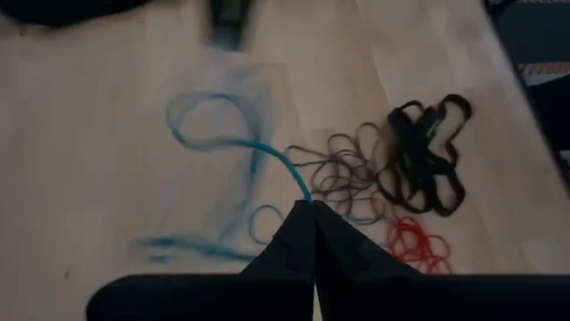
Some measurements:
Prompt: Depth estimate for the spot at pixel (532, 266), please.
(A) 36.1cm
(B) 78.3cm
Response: (A)

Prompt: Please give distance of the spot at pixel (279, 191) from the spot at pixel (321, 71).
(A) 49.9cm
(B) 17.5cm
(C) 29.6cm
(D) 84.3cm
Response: (B)

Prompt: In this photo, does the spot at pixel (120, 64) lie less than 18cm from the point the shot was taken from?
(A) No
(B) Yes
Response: (A)

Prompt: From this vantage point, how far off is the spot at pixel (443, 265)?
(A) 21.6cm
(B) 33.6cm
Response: (B)

